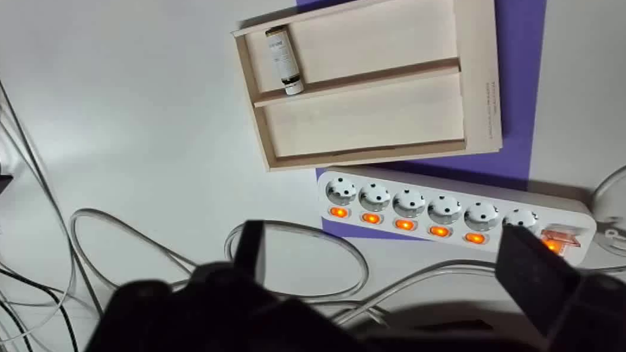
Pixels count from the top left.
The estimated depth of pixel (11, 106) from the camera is 0.662 m.
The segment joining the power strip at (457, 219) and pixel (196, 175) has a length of 0.364 m.
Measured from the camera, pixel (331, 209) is 0.558 m away.
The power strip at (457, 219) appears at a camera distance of 0.525 m.
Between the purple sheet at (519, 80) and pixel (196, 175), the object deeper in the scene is pixel (196, 175).
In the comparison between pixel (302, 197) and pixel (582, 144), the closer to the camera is pixel (582, 144).
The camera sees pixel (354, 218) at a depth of 0.556 m.
